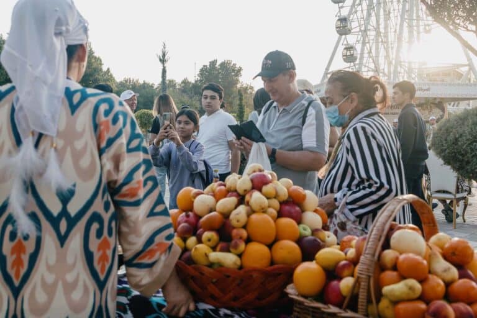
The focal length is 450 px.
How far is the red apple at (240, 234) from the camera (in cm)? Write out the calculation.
Edge pixels: (231, 234), (247, 234)
True size ≈ 6.1 cm
Apparent size = 247 − 231 = 16 px
Depth = focal length × true size ÷ apparent size = 450 × 6.1 ÷ 16 = 171.6 cm
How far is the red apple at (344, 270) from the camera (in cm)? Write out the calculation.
Edge pixels: (335, 269), (354, 269)
True size ≈ 6.3 cm
Apparent size = 354 − 335 = 19 px
Depth = focal length × true size ÷ apparent size = 450 × 6.3 ÷ 19 = 149.2 cm
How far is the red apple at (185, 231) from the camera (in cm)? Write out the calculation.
Edge pixels: (176, 230), (193, 230)
True size ≈ 6.8 cm
Apparent size = 193 − 176 = 17 px
Depth = focal length × true size ÷ apparent size = 450 × 6.8 ÷ 17 = 180.0 cm
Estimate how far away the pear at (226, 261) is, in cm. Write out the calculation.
Edge pixels: (208, 257), (240, 262)
True size ≈ 11.5 cm
Apparent size = √((240 − 208)² + (262 − 257)²) = 32 px
Depth = focal length × true size ÷ apparent size = 450 × 11.5 ÷ 32 = 161.7 cm
